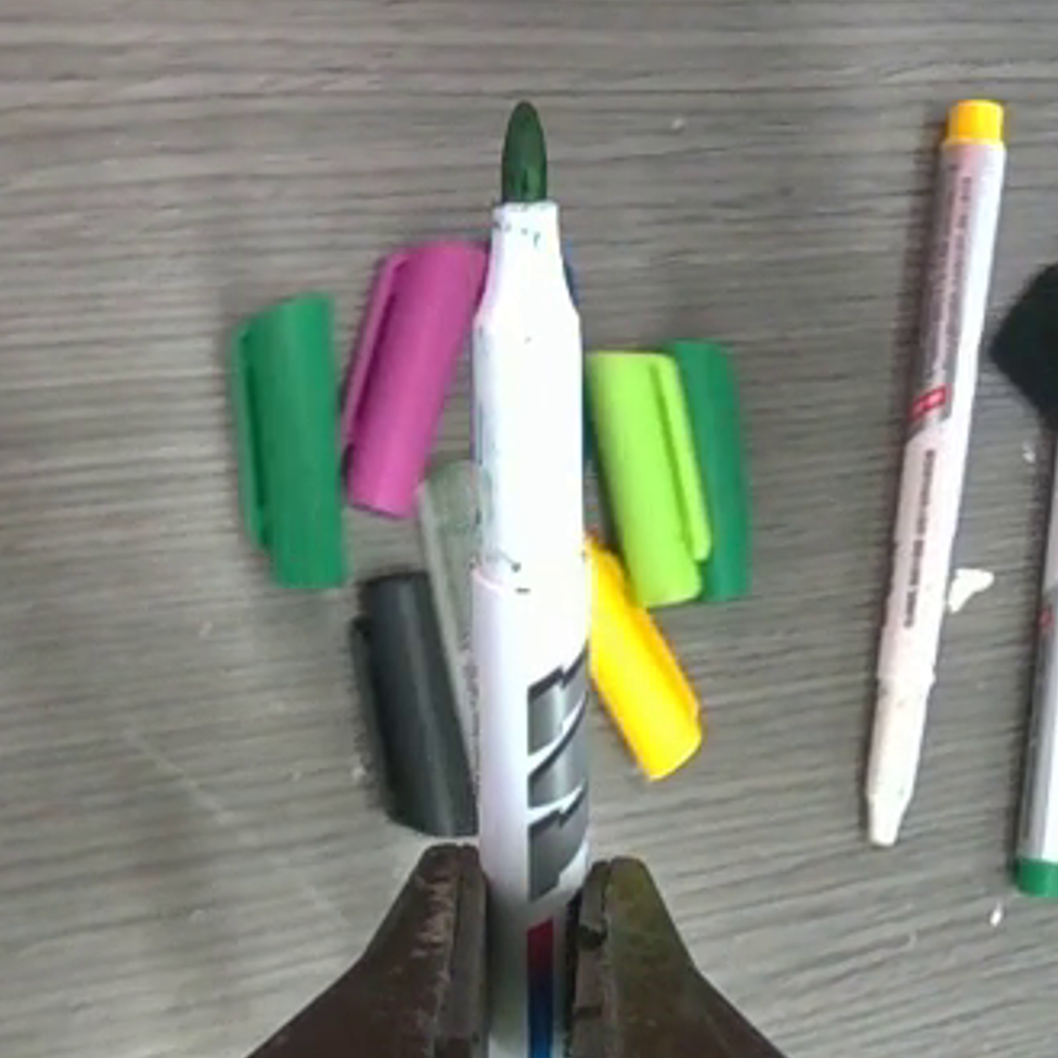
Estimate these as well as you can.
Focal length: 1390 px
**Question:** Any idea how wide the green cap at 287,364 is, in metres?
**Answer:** Around 0.015 metres across.

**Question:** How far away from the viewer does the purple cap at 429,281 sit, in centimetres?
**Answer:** 20.4 centimetres or so.

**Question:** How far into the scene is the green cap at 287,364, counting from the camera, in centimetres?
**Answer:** The green cap at 287,364 sits about 19.8 centimetres away.

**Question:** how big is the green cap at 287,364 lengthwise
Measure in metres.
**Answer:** Estimated 0.040 metres.

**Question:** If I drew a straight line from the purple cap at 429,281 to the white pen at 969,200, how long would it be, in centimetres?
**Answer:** Around 9.7 centimetres, point to point.

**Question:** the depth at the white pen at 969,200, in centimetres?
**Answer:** It's about 23.4 centimetres away.

